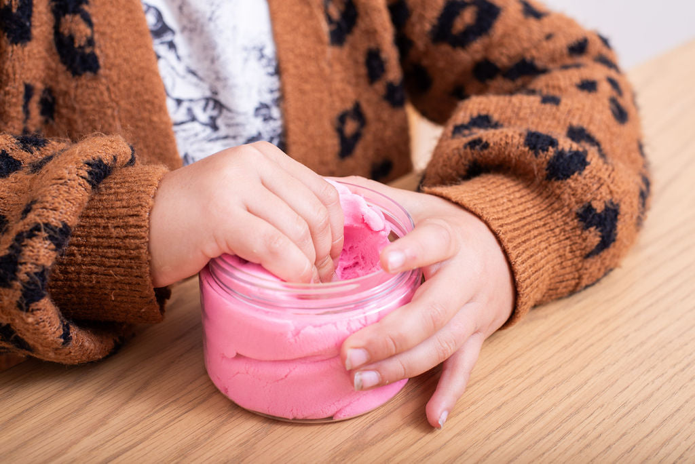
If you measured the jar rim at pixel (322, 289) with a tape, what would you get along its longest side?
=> 76 millimeters.
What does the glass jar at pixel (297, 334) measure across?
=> 91 millimeters.
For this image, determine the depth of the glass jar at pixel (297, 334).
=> 342 millimeters.
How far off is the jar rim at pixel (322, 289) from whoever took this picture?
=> 343 millimeters.
